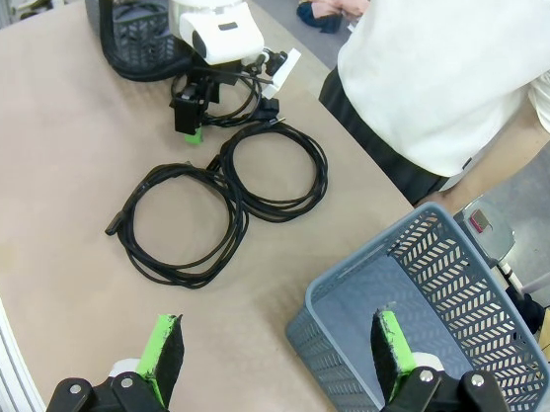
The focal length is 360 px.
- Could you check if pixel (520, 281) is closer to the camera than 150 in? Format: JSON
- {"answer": true}
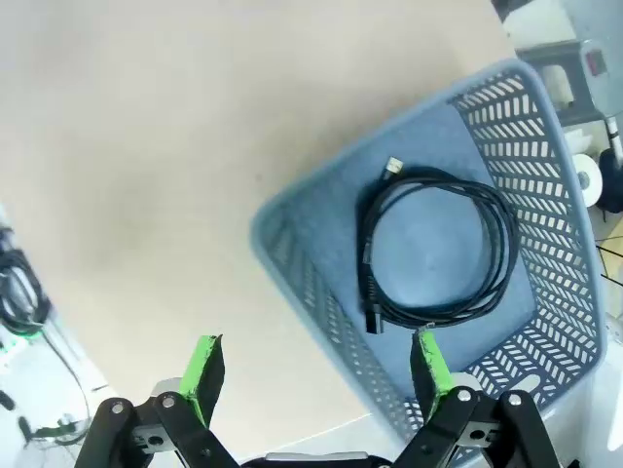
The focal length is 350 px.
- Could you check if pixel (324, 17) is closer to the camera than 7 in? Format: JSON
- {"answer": false}
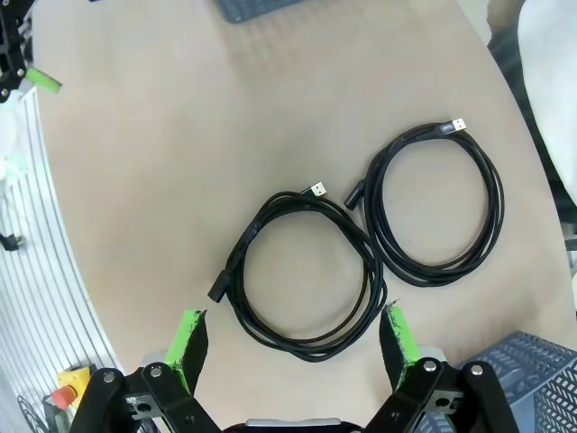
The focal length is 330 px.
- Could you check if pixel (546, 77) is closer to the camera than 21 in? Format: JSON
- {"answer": true}
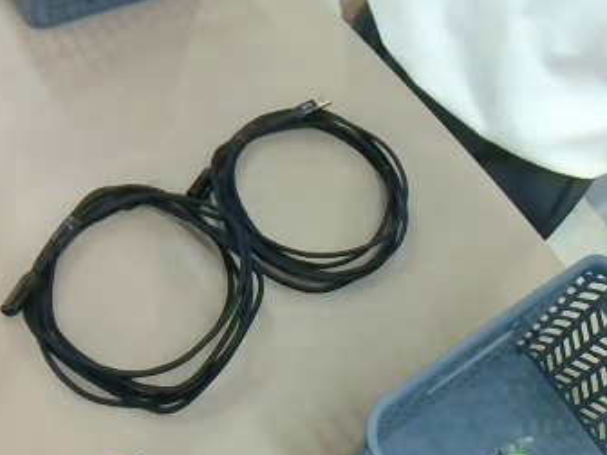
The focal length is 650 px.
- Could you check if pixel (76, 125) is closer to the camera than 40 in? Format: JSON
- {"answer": true}
